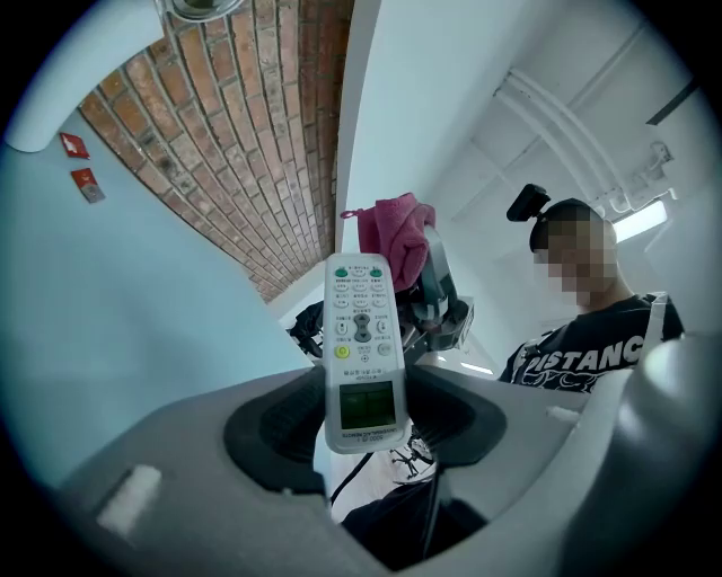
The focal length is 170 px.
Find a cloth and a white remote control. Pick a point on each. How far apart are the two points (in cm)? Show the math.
Cloth: at (389, 231), depth ≈ 12.0 cm
White remote control: at (361, 351), depth ≈ 10.2 cm
Difference in the image plane ≈ 8.3 cm
Depth difference = 12.0 - 10.2 = 1.8 cm
Straight-line distance = √(difference in the image plane² + depth difference²) = √(8.3² + 1.8²) = 8.5 cm
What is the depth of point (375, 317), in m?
0.110
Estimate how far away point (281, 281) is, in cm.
139.3
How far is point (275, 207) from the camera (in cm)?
70.7
